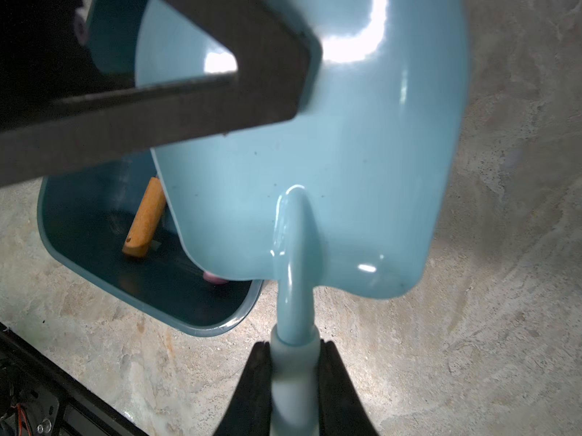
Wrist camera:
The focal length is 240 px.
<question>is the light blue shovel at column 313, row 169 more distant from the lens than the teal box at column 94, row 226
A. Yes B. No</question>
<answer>B.</answer>
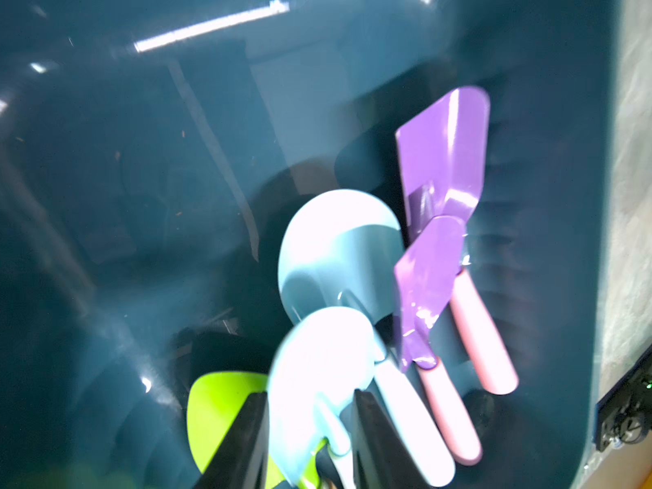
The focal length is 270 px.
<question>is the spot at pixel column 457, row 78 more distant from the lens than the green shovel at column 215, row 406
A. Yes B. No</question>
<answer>A.</answer>
